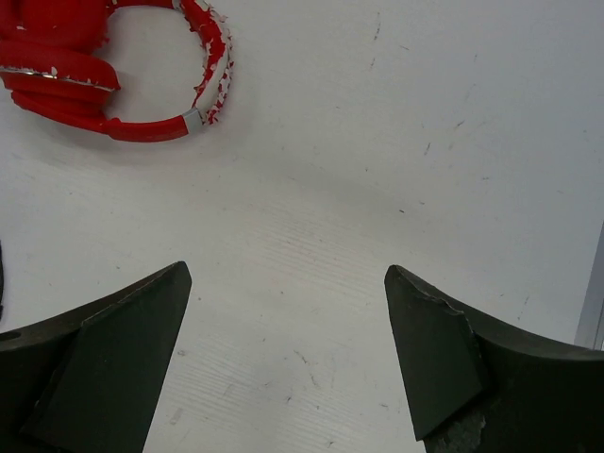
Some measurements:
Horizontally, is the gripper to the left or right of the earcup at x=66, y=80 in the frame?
right

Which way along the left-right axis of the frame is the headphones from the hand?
left

